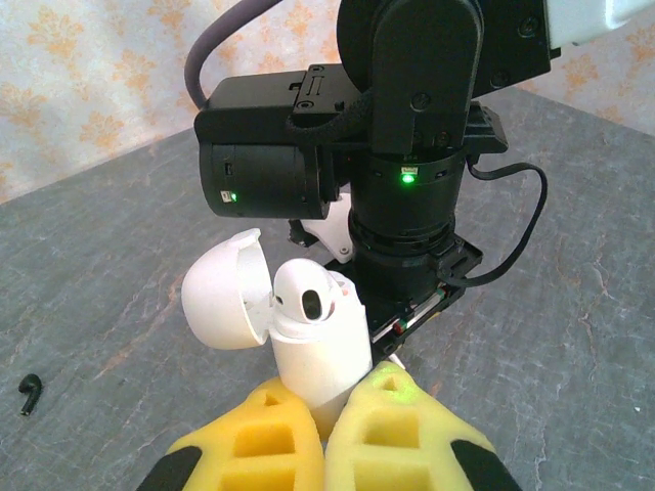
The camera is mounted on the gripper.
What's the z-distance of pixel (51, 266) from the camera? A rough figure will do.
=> 43 cm.
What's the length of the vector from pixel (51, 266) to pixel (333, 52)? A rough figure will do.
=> 59 cm.
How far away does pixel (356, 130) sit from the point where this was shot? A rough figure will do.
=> 16 cm.
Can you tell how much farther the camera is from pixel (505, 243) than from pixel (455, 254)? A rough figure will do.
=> 18 cm.
